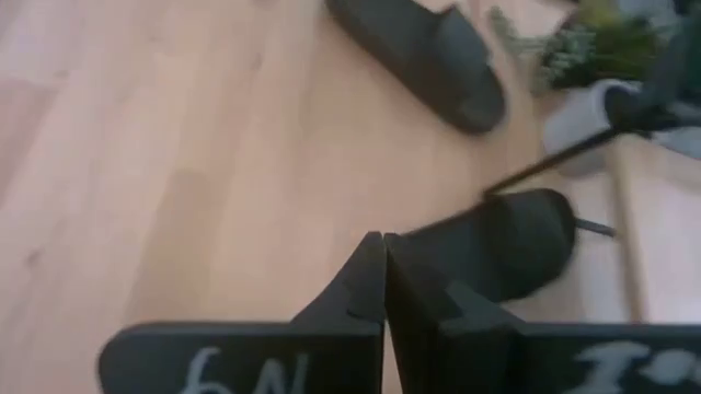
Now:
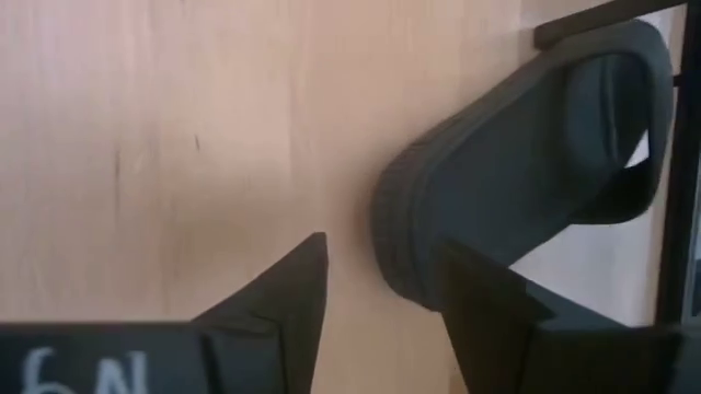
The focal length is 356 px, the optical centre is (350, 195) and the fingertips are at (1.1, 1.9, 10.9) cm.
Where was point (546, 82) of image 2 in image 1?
[479, 211]
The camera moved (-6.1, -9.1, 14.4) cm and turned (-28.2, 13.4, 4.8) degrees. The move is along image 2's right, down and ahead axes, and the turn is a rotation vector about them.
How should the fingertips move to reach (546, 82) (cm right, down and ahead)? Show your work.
Same point in image 1: (479, 211)
Lens distortion: small
Corrected for the turn = (479, 211) rotated by (28.2, -13.4, -4.8) degrees = (391, 20)
Parallax in x = 391 - 546 = -155 px
Pixels from centre = 391 - 350 = 41 px
Depth = (focal length * move right - pixels from centre * move ahead) / parallax = (356 * (-6.1) - 41 * 14.4) / (-155) = (-2171.6 - 590.4) / (-155) = -2762 / (-155) = 17.8 cm
Right of the camera = (x - centre x) * depth / focal length = (546 - 350) * 17.8 / 356 = 9.8 cm
Down from the camera = (y - centre y) * depth / focal length = (82 - 195) * 17.8 / 356 = -5.7 cm
Offset = (right, down, depth) - fingertips = (9.8, -5.7, 17.8) - (1.1, 1.9, 10.9) = (8.7, -7.6, 6.9) cm
Between the fingers? no
